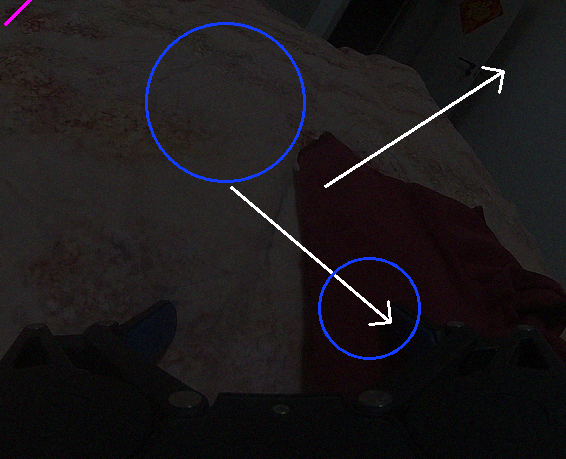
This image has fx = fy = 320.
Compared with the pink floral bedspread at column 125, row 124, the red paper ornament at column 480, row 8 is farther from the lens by 149 cm.
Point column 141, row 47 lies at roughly 36 cm from the camera.
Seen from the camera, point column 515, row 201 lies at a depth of 158 cm.
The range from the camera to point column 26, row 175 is 15 cm.
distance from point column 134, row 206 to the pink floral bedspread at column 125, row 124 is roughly 10 cm
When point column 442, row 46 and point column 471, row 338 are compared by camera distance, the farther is point column 442, row 46.
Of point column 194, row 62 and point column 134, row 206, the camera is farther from point column 194, row 62.
